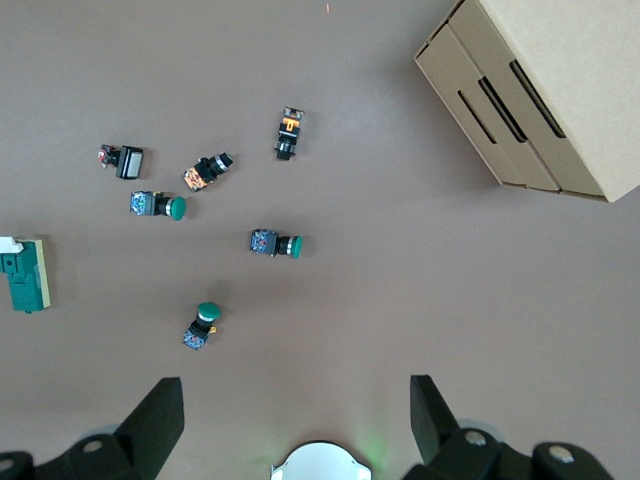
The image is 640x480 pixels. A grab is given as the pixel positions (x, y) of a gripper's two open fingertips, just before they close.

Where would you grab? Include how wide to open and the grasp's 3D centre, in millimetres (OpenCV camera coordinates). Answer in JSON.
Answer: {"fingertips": [[274, 258], [280, 225]], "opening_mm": 57, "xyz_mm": [-74, 0, 638]}

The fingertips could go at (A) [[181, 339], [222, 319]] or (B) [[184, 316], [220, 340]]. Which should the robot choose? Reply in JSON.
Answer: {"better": "B", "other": "slips"}

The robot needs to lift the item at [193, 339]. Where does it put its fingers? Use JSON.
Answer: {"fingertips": [[189, 321], [215, 336]]}

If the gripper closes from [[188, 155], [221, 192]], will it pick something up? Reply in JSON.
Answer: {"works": true}

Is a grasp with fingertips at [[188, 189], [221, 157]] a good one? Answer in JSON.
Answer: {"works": false, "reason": "finger_hits_object"}

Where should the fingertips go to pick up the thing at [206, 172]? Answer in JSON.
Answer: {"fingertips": [[199, 155], [221, 183]]}

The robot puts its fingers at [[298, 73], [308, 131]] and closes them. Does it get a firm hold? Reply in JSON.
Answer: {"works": false, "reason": "slips"}

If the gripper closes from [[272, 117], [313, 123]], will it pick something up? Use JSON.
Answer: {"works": true}

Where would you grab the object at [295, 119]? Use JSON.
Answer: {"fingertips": [[274, 132], [305, 138]]}

